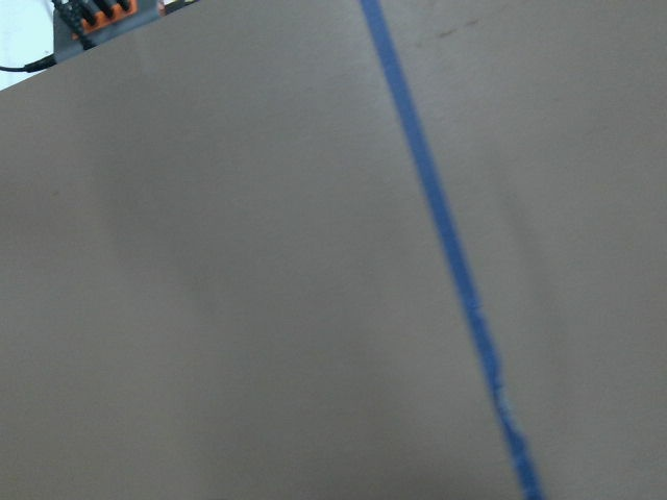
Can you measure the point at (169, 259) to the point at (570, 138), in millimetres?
About 233mm, straight-line.
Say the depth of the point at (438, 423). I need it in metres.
Estimated at 0.255m.
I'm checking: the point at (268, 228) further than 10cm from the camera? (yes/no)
Yes.
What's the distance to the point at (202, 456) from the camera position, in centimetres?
About 26.9cm from the camera.
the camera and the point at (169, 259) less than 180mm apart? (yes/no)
No.
